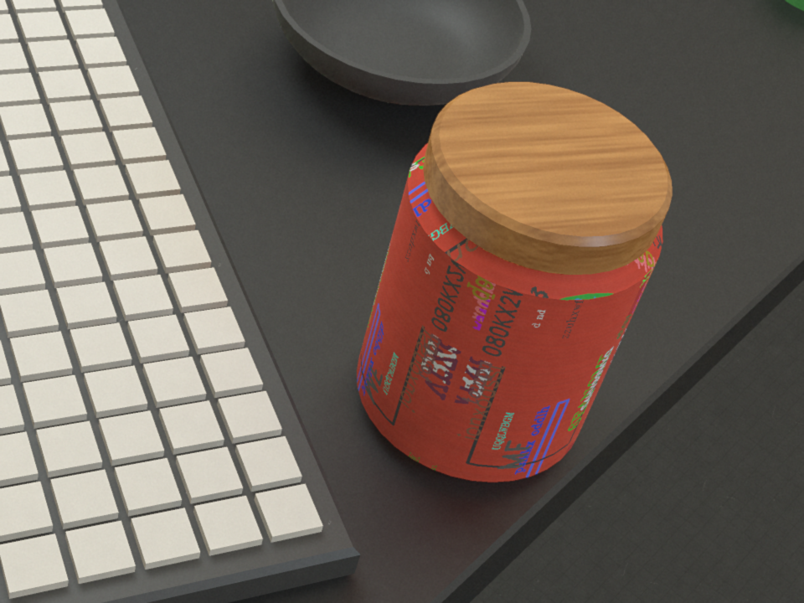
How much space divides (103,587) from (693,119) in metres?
0.363

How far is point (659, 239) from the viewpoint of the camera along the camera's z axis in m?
0.436

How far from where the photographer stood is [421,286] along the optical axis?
1.407ft

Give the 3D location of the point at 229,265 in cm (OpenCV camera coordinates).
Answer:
(-6.0, -1.2, 50.4)

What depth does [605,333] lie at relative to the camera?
43.2 centimetres

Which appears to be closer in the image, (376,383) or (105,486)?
(105,486)

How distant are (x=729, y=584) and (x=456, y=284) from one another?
1323 mm

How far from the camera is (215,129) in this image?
0.576 metres

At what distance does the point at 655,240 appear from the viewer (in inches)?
17.06

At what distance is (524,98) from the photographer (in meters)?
0.441

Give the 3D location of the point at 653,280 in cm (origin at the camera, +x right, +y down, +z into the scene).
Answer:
(9.9, -0.8, 56.6)

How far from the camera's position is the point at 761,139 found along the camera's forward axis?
25.54 inches

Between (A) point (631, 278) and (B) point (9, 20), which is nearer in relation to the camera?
(A) point (631, 278)

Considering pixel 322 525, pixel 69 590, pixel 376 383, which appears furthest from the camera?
pixel 376 383

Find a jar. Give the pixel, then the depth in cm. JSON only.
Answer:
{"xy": [510, 279], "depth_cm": 40.9}

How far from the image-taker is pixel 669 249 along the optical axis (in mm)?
581

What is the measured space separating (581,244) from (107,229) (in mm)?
182

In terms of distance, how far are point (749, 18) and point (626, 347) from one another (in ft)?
0.854
